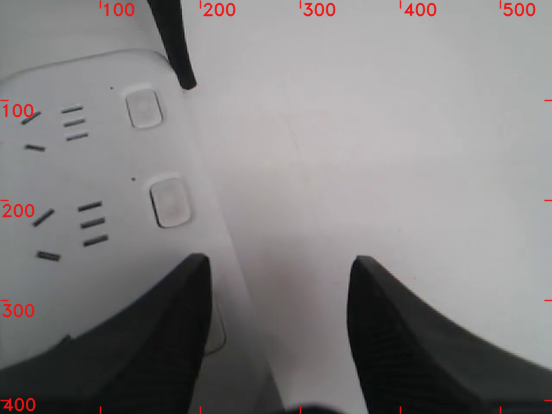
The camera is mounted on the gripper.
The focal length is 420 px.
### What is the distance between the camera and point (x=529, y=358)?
15.9 cm

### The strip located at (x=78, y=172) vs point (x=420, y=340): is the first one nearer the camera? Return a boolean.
false

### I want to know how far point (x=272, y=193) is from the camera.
17.9 cm

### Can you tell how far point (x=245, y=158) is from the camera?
18.5 cm

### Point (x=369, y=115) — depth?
20.0 cm

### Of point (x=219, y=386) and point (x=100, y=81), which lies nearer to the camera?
point (x=219, y=386)

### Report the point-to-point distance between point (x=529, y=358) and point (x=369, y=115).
11.7 cm

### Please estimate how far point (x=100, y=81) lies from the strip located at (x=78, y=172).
4.0 cm

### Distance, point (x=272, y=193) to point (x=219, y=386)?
8.0 cm

